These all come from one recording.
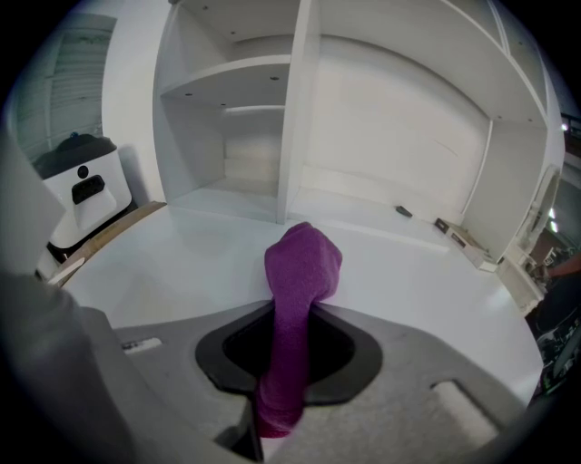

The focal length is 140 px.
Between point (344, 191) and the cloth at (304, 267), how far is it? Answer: Just about 36.4 centimeters.
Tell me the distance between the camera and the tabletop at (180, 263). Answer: Roughly 14.0 centimeters from the viewpoint.
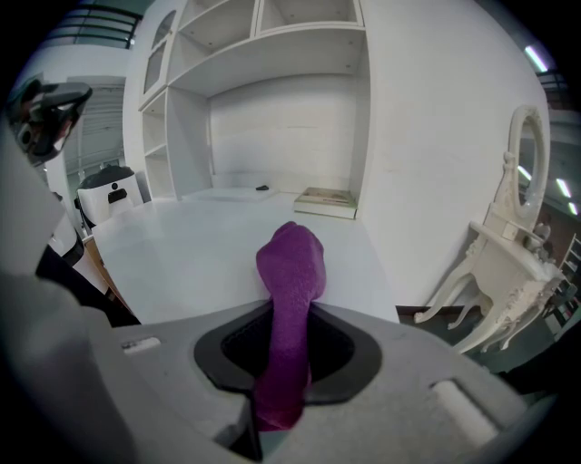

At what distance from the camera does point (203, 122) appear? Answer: Maybe 48.8 centimeters.
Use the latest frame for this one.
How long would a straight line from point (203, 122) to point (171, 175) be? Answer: ~31.1 centimeters
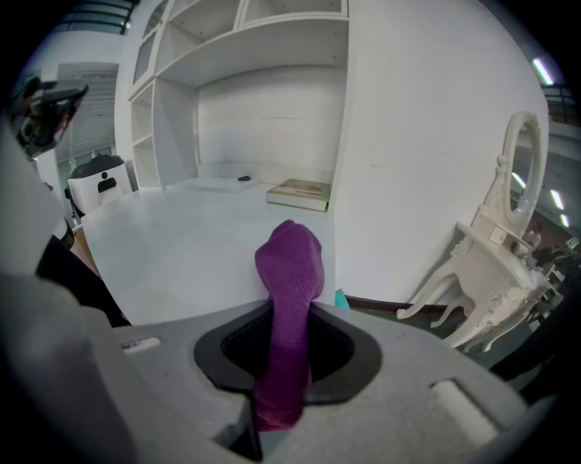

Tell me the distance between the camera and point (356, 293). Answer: Depth: 80.7 centimeters.
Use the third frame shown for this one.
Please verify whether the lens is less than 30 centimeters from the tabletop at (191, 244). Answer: yes
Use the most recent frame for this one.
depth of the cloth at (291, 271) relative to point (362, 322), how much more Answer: Roughly 3.5 centimeters farther from the camera.
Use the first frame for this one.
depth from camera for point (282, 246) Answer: About 11.4 centimeters.
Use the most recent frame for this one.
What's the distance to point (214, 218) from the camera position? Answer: Maybe 26.1 centimeters.
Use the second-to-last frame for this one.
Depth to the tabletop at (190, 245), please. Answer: Around 20.9 centimeters.
